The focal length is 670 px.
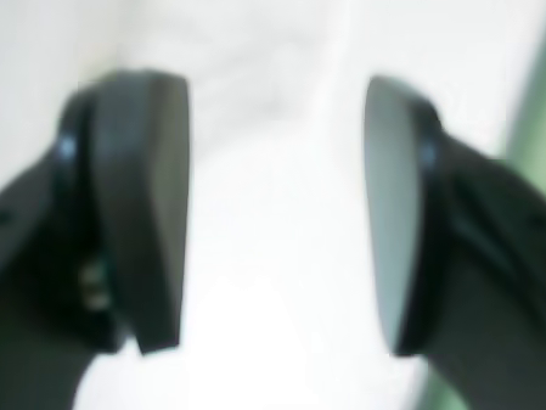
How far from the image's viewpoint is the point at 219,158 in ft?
0.71

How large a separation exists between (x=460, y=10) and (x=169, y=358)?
0.17 metres

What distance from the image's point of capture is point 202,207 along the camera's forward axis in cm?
21.6

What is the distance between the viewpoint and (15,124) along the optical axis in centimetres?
18.7

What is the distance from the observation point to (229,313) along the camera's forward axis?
8.83 inches

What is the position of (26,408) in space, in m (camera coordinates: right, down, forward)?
(-0.030, 0.024, 0.082)

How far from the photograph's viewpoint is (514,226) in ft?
0.26

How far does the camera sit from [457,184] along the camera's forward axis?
0.292 feet

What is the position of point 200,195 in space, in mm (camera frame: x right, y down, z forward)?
(-23, -3, 215)

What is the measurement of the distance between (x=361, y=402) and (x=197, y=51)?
142 mm

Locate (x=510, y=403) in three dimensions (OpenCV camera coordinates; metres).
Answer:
(0.028, 0.023, 0.079)

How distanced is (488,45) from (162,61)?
139 mm

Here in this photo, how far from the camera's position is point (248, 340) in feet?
0.75

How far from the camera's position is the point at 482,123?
270 millimetres

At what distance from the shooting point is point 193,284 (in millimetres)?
217

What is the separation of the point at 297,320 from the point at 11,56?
0.417 ft
